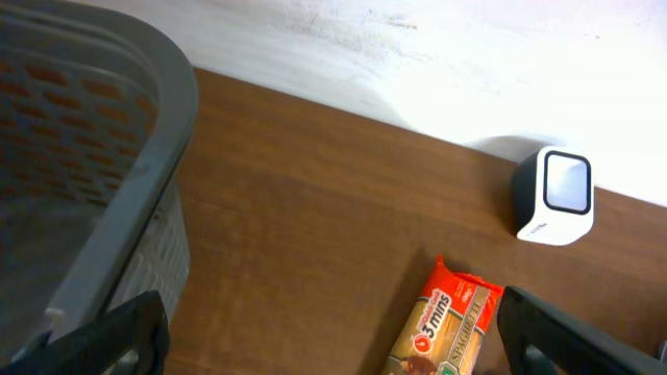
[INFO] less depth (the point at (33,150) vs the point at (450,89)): point at (33,150)
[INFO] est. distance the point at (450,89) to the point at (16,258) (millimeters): 575
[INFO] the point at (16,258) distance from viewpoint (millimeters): 367
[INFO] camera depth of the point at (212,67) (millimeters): 558
